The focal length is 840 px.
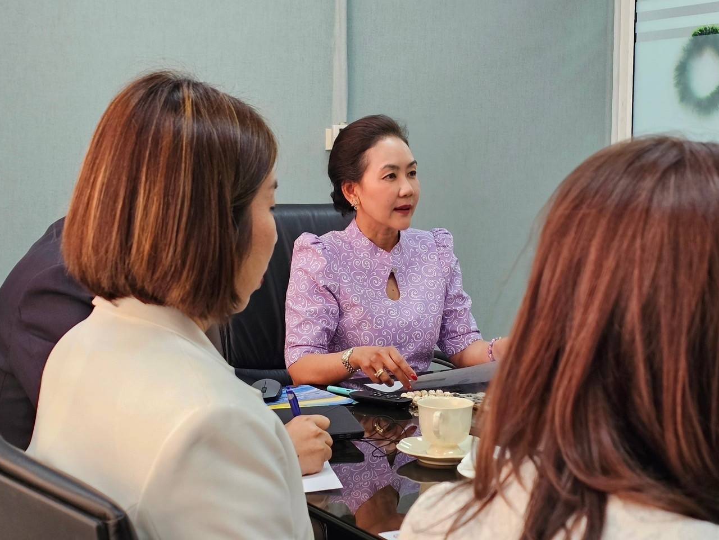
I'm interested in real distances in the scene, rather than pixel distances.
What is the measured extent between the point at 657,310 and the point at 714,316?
0.04 meters

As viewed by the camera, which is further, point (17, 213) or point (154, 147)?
point (17, 213)

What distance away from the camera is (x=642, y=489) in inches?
22.3

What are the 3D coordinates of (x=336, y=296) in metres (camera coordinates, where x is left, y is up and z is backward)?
(0.06, -0.07, -2.37)

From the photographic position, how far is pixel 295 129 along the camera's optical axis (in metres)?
3.55

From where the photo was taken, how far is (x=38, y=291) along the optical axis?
4.39ft

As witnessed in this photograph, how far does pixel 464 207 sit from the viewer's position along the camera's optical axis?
4.07 meters

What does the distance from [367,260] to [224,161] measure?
149cm

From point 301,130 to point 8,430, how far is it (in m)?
2.35

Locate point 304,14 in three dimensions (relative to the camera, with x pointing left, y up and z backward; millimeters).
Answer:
(228, 1057, -3506)

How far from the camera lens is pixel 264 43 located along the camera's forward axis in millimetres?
3420

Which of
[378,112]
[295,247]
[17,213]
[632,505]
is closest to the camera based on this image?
[632,505]

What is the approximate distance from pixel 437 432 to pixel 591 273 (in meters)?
0.79

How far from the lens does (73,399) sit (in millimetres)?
929

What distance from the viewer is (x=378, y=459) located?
1364 millimetres

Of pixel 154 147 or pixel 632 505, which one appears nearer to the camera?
pixel 632 505

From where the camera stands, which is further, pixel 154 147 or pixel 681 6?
pixel 681 6

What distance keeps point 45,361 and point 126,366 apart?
1.61ft

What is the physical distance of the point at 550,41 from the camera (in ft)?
14.1

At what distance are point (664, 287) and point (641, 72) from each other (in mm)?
4120

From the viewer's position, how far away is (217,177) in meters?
0.96

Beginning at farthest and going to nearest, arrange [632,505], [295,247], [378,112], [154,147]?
[378,112] > [295,247] > [154,147] > [632,505]

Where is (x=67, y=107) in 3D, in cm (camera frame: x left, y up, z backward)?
(103, 57, -303)
